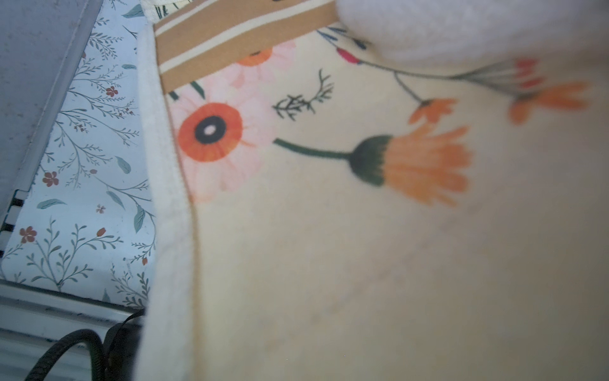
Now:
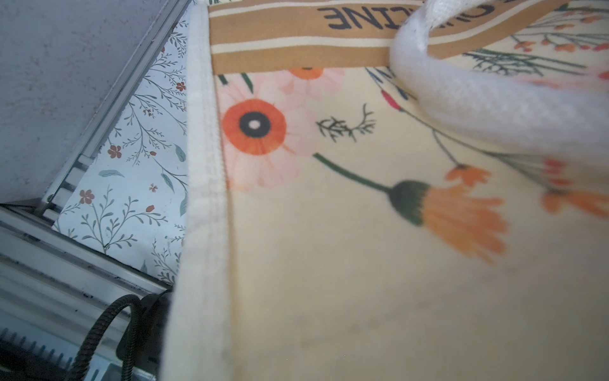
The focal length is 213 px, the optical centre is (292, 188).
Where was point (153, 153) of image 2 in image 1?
[94, 171]
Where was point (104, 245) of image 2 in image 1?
[57, 282]
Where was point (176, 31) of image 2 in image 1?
[95, 32]
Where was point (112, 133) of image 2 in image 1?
[43, 160]
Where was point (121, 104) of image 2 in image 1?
[50, 126]
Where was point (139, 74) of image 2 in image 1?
[65, 89]
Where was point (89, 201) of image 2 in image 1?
[32, 239]
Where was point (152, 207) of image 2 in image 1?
[103, 229]
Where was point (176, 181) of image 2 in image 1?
[125, 196]
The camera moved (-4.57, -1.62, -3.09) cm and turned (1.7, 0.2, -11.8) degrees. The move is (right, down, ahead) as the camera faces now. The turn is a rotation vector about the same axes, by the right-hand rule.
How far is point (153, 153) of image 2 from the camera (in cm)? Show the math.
Same point in image 1: (94, 171)
Lens distortion: small
Without the rotation = (94, 171) rotated by (-1.7, -0.2, 11.8) degrees = (101, 137)
Parallax in x = 101 − 153 = -52 px
Pixels from centre = 101 − 292 = -191 px
Depth = (focal length × move right − pixels from centre × move ahead) ÷ parallax = (213 × (-4.57) − (-191) × (-3.09)) ÷ (-52) = (-973.41 − 590.19) ÷ (-52) = -1563.6 ÷ (-52) = 30.1 cm
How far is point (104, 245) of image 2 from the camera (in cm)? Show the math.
Same point in image 1: (57, 282)
Lens distortion: small
Without the rotation = (57, 282) rotated by (-1.7, -0.2, 11.8) degrees = (38, 239)
Parallax in x = 38 − 104 = -66 px
Pixels from centre = 38 − 292 = -254 px
Depth = (focal length × move right − pixels from centre × move ahead) ÷ parallax = (213 × (-4.57) − (-254) × (-3.09)) ÷ (-66) = (-973.41 − 784.86) ÷ (-66) = -1758.27 ÷ (-66) = 26.6 cm
